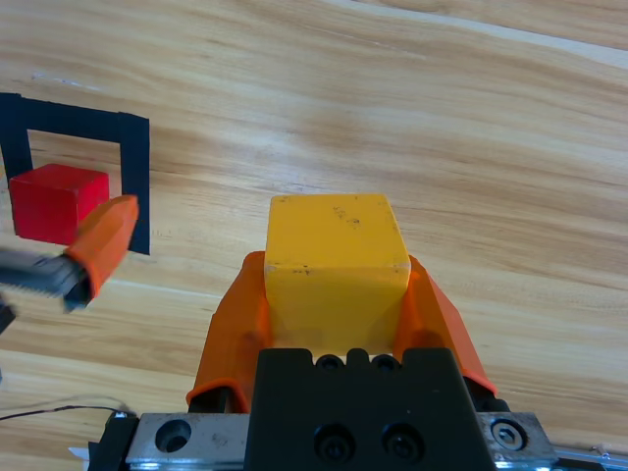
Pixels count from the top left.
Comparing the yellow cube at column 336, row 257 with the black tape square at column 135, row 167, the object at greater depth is the black tape square.
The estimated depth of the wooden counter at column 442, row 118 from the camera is 25 cm.
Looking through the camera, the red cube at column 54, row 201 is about 24 cm away.
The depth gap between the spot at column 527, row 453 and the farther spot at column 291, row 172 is 19 cm.
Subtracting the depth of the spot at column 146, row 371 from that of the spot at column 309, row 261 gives -23 cm.
